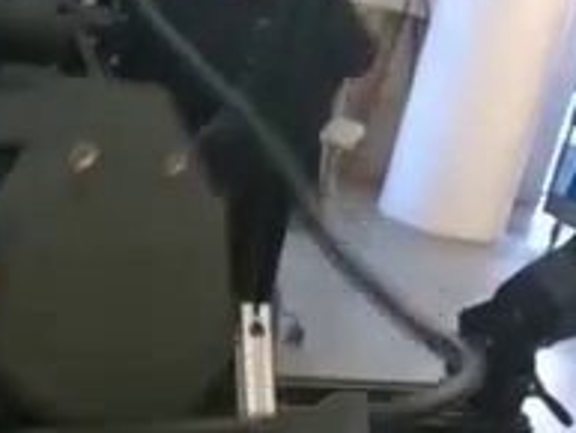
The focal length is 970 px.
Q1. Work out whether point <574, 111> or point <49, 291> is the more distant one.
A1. Point <574, 111>

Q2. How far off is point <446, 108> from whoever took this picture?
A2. Roughly 15.4 ft

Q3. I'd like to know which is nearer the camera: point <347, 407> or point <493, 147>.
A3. Point <347, 407>

